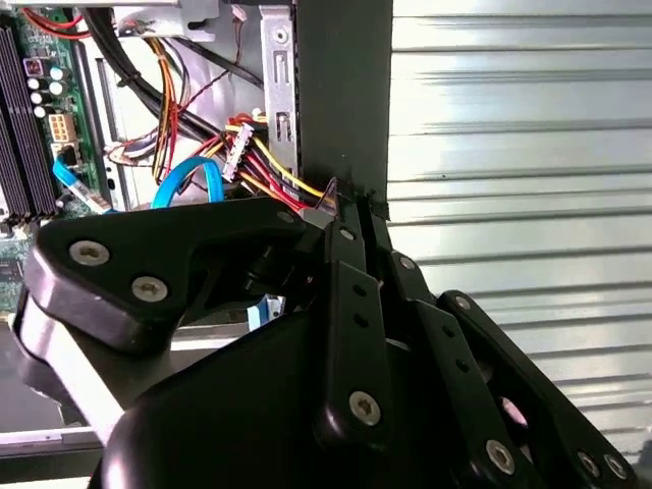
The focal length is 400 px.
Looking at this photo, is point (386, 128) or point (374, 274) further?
point (386, 128)

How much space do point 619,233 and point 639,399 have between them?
22.0cm

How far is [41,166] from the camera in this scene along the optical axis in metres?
0.296

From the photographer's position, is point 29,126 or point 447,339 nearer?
point 447,339

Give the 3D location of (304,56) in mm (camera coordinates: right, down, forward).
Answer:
(-8, -69, 150)

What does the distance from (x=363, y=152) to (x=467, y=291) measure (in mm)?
273

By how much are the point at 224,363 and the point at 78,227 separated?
0.038 m

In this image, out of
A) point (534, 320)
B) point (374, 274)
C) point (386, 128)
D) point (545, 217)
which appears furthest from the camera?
point (534, 320)

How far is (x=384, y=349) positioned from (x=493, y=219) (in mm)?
324

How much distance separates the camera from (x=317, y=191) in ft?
0.545

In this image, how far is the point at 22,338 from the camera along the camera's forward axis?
0.073 m

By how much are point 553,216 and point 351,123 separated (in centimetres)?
29.4

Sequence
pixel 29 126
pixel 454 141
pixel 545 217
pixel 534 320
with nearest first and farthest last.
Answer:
pixel 29 126 → pixel 454 141 → pixel 545 217 → pixel 534 320

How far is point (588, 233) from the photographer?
0.381 metres

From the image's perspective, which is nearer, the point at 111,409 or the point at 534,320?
the point at 111,409

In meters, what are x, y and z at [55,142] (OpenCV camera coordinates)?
(-0.198, -0.074, 0.294)

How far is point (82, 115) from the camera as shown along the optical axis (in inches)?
11.51

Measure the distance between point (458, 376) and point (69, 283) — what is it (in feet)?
0.242

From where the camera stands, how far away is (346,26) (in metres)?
0.147

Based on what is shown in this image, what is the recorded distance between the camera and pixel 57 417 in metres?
0.217

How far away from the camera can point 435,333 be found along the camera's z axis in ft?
0.304

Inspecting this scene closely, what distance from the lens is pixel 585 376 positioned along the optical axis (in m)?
0.442

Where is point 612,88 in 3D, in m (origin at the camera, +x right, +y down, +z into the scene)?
(0.242, -0.130, 0.334)
